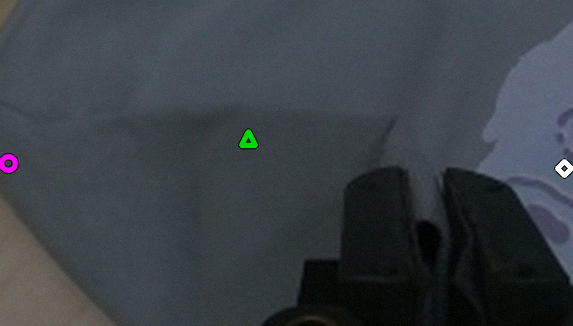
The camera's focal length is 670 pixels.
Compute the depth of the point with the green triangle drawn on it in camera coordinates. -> 18.7 centimetres
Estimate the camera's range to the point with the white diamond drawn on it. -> 18.8 centimetres
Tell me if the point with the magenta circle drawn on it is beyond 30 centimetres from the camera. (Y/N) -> N
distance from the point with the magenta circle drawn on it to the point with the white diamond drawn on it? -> 15.9 centimetres
